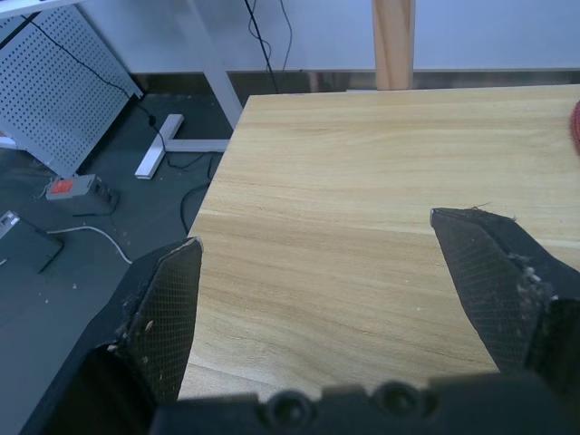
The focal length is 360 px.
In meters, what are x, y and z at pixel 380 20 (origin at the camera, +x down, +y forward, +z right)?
(-0.110, 0.197, 0.050)

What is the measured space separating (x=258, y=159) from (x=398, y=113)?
93 mm

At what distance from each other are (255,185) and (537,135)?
0.161m

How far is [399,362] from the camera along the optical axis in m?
0.148

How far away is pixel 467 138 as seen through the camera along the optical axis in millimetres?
203

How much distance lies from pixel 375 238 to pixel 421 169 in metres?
0.051

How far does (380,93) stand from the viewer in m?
0.239

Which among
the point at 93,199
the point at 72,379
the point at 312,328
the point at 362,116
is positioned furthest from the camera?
the point at 93,199

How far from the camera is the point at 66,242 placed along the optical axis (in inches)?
48.22

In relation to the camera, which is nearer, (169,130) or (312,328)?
(312,328)

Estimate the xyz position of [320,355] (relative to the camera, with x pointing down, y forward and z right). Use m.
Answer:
(0.060, 0.157, 0.013)

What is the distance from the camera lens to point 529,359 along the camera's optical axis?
65 millimetres

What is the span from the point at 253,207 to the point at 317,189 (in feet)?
0.129

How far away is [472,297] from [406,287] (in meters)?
0.080

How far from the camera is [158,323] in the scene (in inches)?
2.85

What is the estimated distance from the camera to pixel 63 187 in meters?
1.181

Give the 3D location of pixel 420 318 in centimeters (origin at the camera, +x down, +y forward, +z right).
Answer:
(4.3, 15.5, 5.6)

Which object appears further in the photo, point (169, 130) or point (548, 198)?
point (169, 130)

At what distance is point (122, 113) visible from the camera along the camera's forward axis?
156.4cm

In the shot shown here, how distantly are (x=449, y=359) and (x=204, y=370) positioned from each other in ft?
0.351

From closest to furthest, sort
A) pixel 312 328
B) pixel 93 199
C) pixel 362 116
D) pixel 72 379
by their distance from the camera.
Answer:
pixel 72 379
pixel 312 328
pixel 362 116
pixel 93 199

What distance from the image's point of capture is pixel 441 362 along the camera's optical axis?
0.145 metres

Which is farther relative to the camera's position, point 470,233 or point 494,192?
point 494,192
